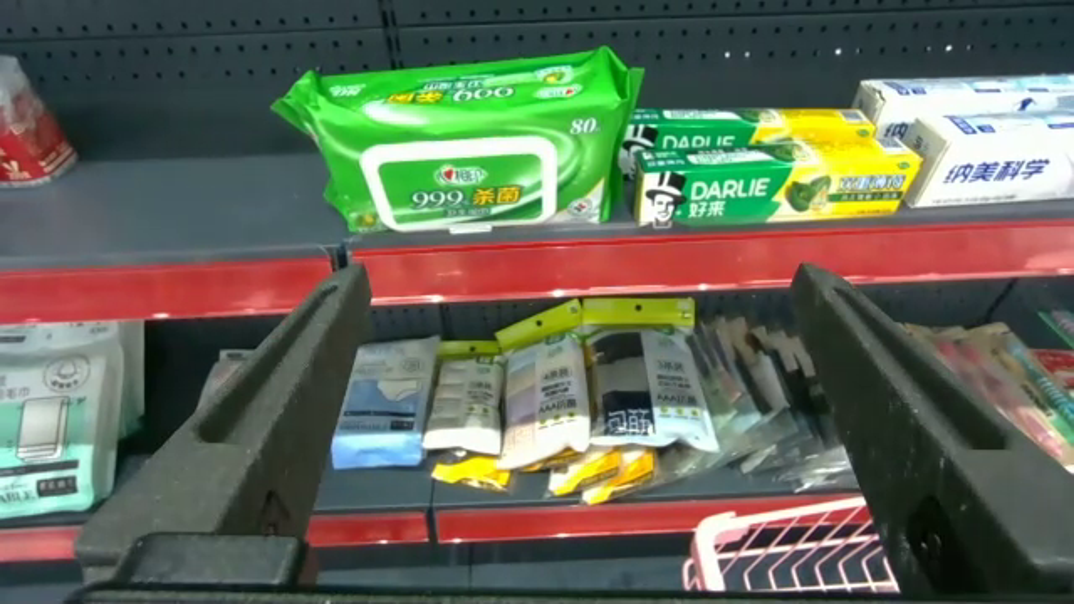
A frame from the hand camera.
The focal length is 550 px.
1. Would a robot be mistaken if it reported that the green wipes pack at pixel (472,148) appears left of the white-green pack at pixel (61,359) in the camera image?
yes
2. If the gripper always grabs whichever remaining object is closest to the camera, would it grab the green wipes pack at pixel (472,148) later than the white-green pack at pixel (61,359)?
no
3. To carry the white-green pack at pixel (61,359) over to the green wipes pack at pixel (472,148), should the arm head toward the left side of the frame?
no
